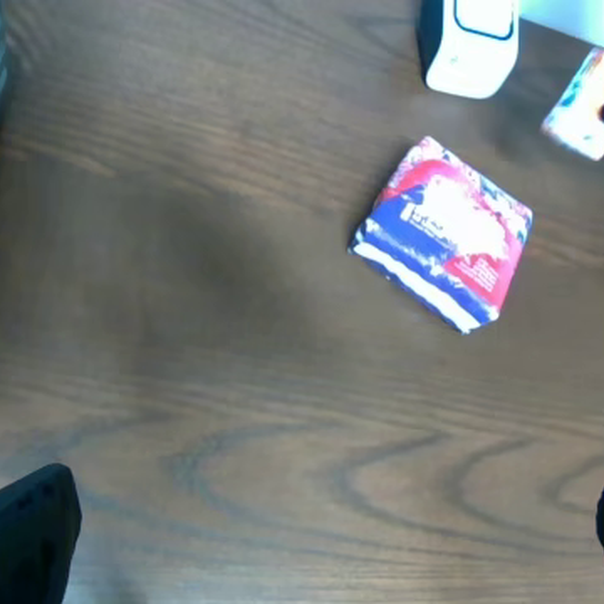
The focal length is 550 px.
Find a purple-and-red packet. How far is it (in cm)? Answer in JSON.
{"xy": [443, 232], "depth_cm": 46.3}
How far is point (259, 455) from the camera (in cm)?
39.2
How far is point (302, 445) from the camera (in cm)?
40.5
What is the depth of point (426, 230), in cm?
45.9
